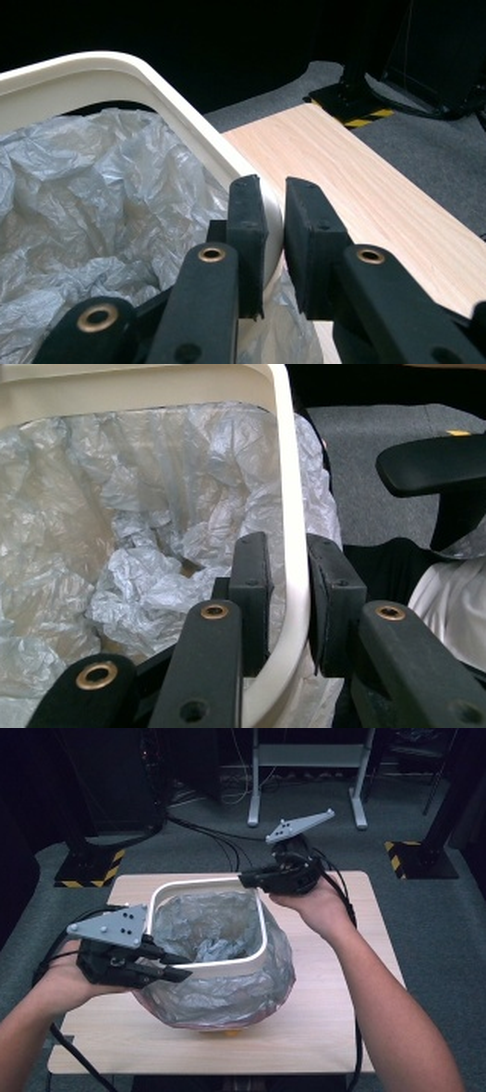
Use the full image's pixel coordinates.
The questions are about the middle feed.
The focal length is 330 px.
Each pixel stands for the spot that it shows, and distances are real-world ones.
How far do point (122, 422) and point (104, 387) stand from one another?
0.020 metres

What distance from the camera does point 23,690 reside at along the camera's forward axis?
5.57 inches

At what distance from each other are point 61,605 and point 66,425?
0.342ft

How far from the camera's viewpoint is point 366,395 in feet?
4.050

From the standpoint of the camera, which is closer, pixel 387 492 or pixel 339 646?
pixel 339 646

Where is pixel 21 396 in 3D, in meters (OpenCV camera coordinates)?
(-0.120, -0.082, 0.184)

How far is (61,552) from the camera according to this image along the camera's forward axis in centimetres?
21.0

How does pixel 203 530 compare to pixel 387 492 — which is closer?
pixel 203 530

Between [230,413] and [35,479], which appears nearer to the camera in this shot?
[230,413]

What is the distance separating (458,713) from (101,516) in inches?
8.76

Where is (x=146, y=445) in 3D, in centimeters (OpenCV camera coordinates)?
(-5.8, -6.1, 20.2)

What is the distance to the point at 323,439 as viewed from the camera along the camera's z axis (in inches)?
53.81

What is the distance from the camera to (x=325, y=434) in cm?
137.9

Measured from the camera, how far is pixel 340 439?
1.357m

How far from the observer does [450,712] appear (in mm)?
46

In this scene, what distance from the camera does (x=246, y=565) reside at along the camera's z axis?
8.8cm

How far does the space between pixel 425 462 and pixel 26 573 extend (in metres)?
0.460
